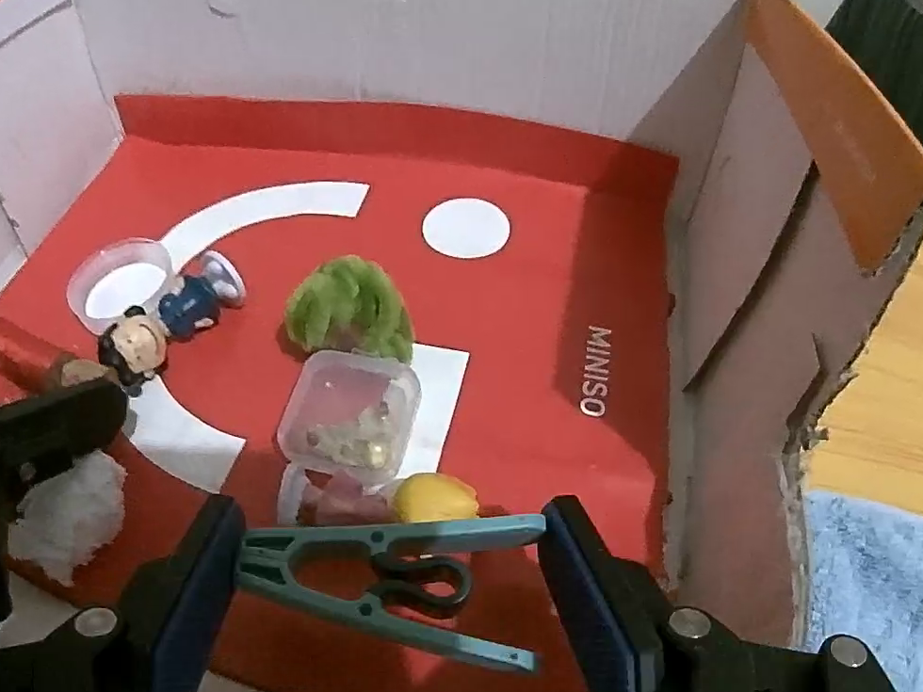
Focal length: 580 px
the cardboard box seen at (793, 192)-the green fuzzy ball seen at (348, 307) closer to camera: cardboard box
the green fuzzy ball seen at (348, 307) breadth (inches): 1.3
